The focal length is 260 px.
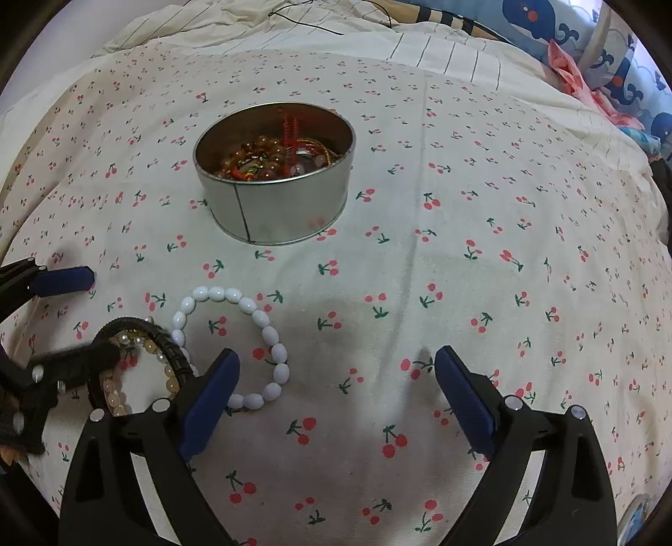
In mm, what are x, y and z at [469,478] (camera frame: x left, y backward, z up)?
(-66, -87, -97)

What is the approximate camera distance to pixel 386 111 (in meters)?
0.223

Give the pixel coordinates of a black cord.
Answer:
(319, 25)

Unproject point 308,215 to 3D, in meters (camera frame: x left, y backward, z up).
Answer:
(0.016, -0.139, 0.037)

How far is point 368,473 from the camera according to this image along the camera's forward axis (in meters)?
0.093

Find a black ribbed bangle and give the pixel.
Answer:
[170, 347]

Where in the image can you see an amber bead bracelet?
(111, 396)

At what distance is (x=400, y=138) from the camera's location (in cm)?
19.9

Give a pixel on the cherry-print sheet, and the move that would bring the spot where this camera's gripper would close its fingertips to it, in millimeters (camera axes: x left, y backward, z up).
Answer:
[461,210], offset (-85, -29, 86)

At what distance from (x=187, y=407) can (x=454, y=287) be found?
0.137 m

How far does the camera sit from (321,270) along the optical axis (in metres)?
0.139

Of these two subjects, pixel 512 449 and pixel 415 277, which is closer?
pixel 512 449

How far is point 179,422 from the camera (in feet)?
0.202

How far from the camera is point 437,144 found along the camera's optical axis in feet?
0.651

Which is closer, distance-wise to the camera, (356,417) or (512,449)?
(512,449)

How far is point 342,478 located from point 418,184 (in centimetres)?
18.5

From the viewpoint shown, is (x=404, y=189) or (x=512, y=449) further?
(x=404, y=189)

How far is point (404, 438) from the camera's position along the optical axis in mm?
104

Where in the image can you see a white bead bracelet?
(268, 335)

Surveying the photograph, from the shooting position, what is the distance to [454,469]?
0.302 ft

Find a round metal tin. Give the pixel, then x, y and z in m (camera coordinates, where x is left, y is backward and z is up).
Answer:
(273,201), at (0.032, -0.122, 0.040)

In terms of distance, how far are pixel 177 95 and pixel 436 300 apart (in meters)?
0.380

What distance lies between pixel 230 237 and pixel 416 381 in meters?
0.132
